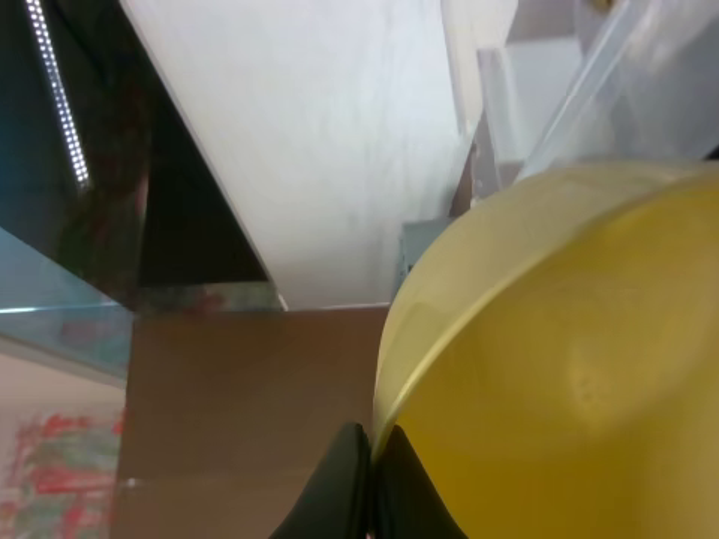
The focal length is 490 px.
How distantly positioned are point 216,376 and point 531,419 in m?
1.227

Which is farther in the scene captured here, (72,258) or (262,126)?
(72,258)

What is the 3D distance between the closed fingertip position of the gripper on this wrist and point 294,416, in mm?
1196

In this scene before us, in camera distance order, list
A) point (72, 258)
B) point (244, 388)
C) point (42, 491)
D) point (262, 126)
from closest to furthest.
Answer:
point (262, 126), point (244, 388), point (72, 258), point (42, 491)

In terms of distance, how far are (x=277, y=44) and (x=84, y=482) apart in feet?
6.016

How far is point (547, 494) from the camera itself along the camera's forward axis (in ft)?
0.455

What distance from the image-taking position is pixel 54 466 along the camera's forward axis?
69.27 inches

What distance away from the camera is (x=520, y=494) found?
138 mm

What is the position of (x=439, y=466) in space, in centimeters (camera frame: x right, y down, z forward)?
(2.2, 5.4, 13.3)

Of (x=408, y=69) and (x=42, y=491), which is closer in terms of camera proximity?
(x=408, y=69)

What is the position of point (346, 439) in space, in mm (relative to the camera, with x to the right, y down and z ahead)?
(-2, 29, 84)

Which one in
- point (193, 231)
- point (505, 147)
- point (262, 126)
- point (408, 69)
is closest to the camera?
point (505, 147)

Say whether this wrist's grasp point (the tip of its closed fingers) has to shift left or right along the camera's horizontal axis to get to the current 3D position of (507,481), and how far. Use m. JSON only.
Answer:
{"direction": "right", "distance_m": 0.041}

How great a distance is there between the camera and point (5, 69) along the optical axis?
1.613 m

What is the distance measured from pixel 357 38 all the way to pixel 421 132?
0.178 metres

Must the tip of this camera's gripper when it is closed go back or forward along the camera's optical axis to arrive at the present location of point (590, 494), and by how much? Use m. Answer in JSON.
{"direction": "forward", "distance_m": 0.043}

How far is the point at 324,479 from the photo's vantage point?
0.069m

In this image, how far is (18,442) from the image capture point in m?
1.770

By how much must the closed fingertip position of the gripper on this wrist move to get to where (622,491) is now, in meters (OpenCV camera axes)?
(0.073, 0.029, 0.041)

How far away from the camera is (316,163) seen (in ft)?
2.300

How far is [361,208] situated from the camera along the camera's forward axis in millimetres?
830

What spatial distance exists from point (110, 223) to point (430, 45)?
1282mm

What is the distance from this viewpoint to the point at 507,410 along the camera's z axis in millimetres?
143

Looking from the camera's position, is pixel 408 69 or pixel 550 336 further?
pixel 408 69

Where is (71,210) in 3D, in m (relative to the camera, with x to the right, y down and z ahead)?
(-0.873, -0.180, 1.482)

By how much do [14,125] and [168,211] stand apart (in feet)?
2.809

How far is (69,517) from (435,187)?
1.776 metres
